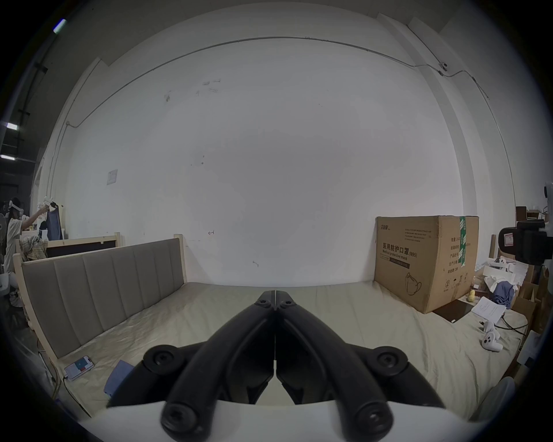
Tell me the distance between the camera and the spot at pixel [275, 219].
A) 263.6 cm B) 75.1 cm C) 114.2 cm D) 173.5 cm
C
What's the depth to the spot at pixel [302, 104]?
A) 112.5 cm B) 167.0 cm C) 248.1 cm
A
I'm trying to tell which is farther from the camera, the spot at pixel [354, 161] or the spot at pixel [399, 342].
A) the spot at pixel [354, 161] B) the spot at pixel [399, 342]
A
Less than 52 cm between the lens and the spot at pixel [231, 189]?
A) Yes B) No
B
